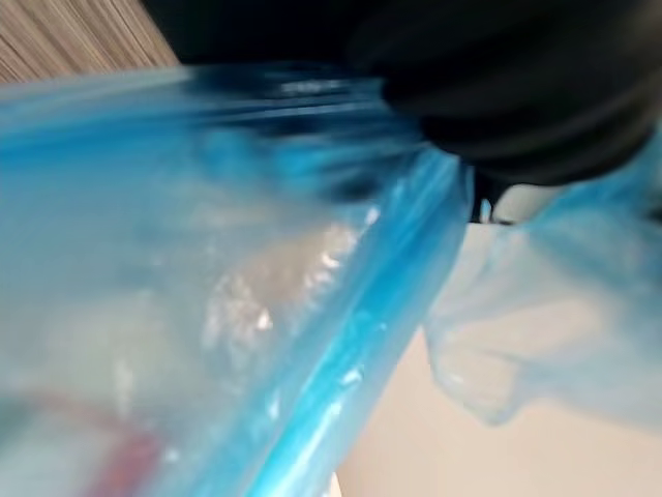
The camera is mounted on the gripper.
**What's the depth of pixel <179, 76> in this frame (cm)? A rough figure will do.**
That's 10 cm.

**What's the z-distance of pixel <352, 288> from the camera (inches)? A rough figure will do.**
Pixel <352, 288> sits about 5 in away.

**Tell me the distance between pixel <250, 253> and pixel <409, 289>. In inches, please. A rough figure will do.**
It comes to 3 in.

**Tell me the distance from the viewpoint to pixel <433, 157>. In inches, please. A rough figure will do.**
Around 3 in.

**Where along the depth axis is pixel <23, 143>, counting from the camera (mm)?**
That's 125 mm.

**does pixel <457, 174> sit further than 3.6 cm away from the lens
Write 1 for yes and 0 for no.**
1

